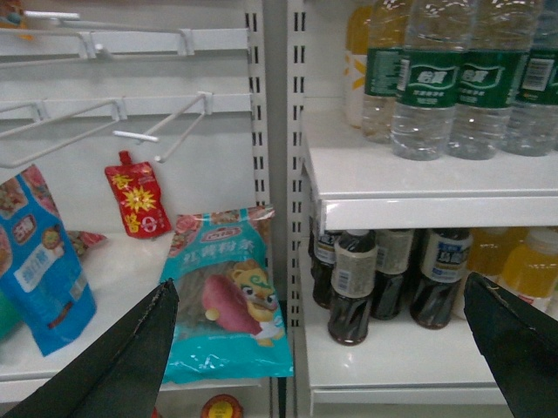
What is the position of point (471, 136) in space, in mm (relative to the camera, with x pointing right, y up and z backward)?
(214, 94, -403)

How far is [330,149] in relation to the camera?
1.503 feet

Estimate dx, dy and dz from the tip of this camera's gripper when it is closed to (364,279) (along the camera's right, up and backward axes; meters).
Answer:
(0.100, -0.063, -0.385)

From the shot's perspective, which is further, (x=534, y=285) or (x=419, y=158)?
(x=534, y=285)

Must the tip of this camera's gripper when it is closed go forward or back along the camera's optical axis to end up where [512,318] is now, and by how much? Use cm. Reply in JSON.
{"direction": "back", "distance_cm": 1.9}

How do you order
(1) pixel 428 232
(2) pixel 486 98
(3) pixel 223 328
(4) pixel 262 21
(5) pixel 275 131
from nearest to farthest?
(2) pixel 486 98
(3) pixel 223 328
(1) pixel 428 232
(4) pixel 262 21
(5) pixel 275 131

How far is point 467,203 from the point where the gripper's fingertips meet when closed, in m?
0.292

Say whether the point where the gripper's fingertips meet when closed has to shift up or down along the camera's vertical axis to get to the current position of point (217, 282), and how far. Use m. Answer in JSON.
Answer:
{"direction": "down", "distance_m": 0.075}

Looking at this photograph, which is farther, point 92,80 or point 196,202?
point 196,202

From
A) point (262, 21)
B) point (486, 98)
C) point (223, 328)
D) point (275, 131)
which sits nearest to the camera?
point (486, 98)

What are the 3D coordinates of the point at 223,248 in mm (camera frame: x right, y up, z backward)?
(-107, -54, -603)

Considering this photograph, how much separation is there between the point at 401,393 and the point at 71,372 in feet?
1.722

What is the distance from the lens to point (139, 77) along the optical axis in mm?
590

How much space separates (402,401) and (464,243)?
24.4 centimetres

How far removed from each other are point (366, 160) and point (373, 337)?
0.305 metres

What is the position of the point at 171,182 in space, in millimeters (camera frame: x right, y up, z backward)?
(-229, 70, -700)

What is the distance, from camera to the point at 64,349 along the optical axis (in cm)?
48.3

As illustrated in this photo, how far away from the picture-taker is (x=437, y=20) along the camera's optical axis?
0.345 meters

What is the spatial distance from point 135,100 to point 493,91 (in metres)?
0.529

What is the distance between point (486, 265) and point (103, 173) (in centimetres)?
69.7

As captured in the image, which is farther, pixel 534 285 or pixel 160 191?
pixel 160 191

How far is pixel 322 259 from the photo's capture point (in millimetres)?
575

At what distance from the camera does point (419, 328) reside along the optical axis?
22.77 inches

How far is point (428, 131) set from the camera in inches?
15.58

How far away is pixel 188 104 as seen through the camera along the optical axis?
0.594 metres

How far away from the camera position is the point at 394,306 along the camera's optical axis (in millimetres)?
581

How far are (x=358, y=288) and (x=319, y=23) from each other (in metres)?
0.431
